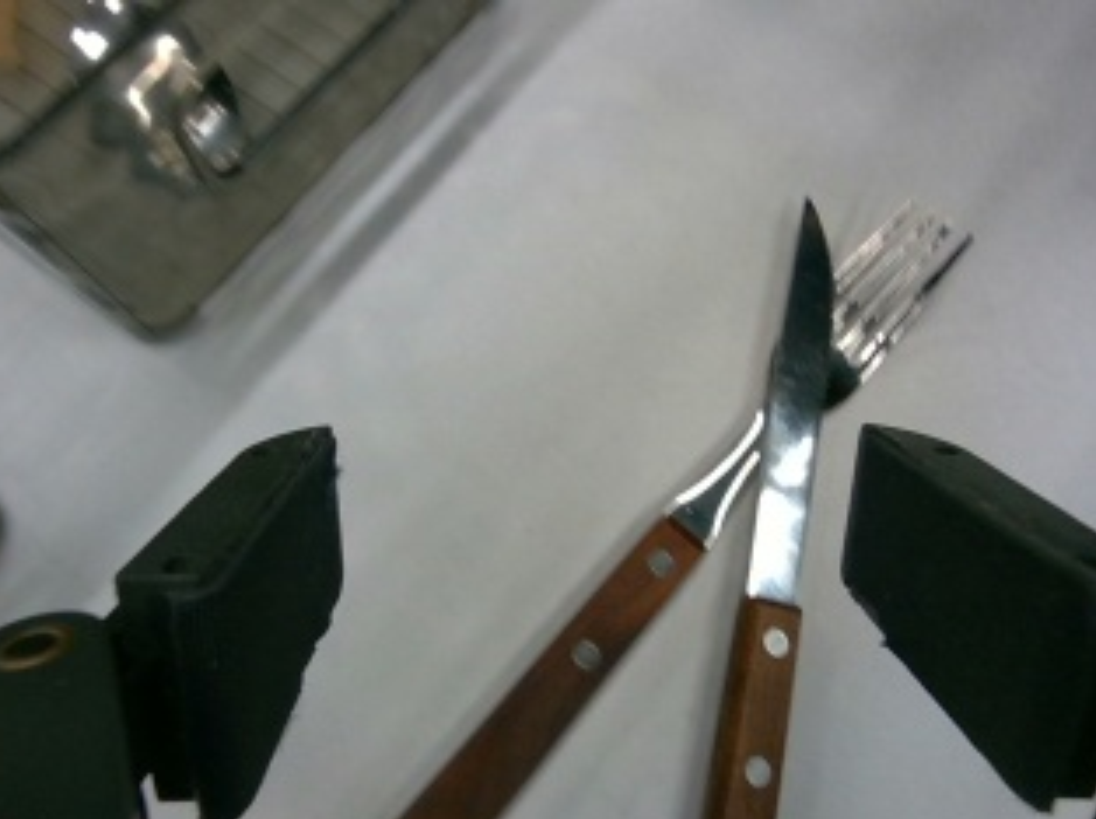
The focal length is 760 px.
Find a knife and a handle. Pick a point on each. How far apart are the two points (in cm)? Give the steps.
Knife: at (744, 785), depth: about 16.1 cm
Handle: at (460, 803), depth: about 15.8 cm
Offset in the image plane: about 6.0 cm
Depth offset = 16.1 - 15.8 = 0.3 cm
Total distance = sqrt(offset in the image plane^2 + depth offset^2) = sqrt(6.0^2 + 0.3^2) = 6.0 cm
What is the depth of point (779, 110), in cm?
22.3
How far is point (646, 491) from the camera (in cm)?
18.9
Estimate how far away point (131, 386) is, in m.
0.188
